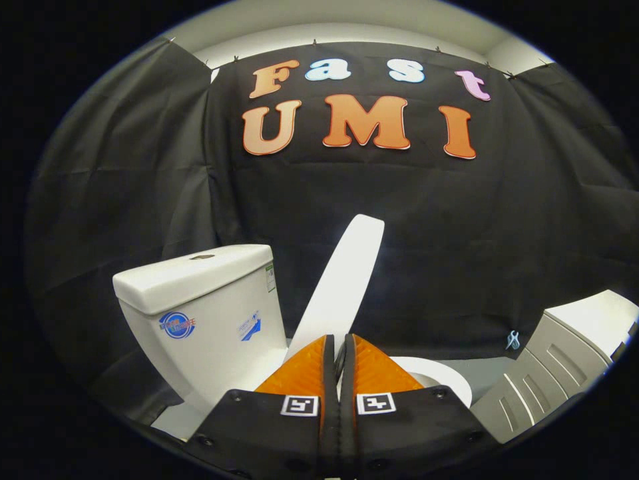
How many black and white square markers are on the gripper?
There are two square markers on the gripper.

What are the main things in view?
Toilet, gripper, wall letters, black cloth, grey-white plastic object

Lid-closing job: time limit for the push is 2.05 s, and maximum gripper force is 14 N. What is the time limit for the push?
The time limit for the push is 2.05 s.

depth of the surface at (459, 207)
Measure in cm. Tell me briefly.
Depth: 83.8 cm.

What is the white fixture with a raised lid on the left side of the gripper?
Toilet

